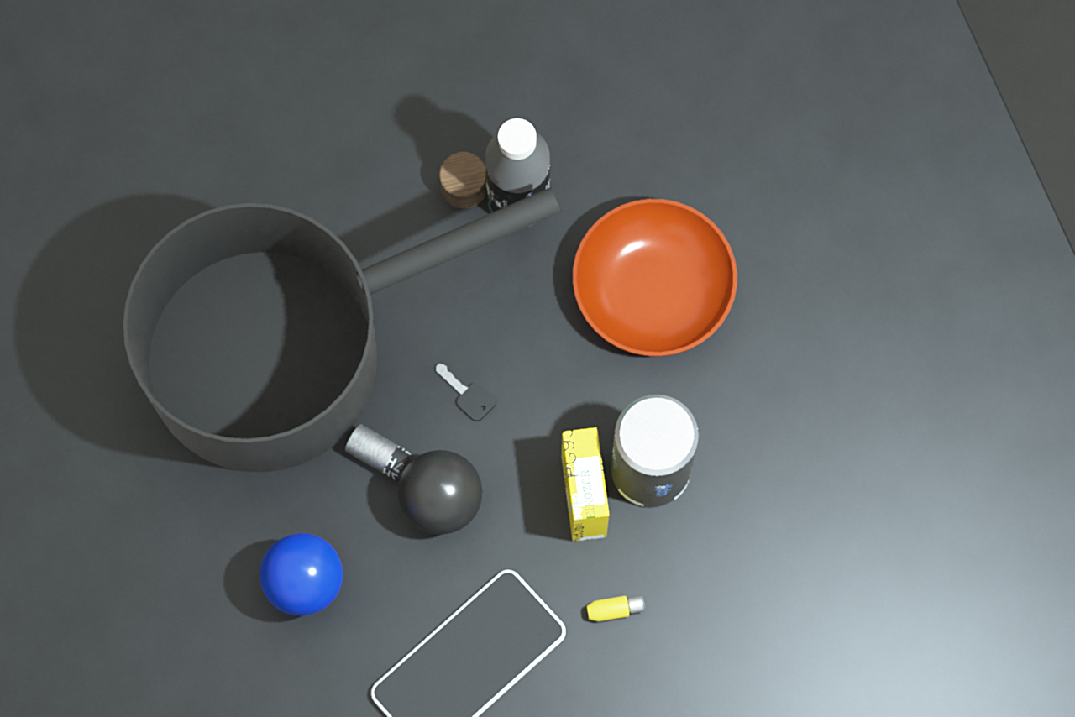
### What depth would a depth sensor at the camera report for the cylinder at pixel (463, 180)? Use m. Reply in plain English.
Its depth is about 2.36 m.

### please estimate depth for the battery at pixel (378, 452)
Use m. Reply in plain English.
I'd say 2.30 m.

### Estimate the distance from the camera to the plug at pixel (615, 608). Use m. Reply in plain English.
2.28 m or so.

### Let me check the distance from pixel (284, 377) to the plug at pixel (615, 608). Use m. Reply in plain English.
My estimate is 0.34 m.

### Give me the depth of pixel (107, 424). Use m. Reply in plain English.
Roughly 2.34 m.

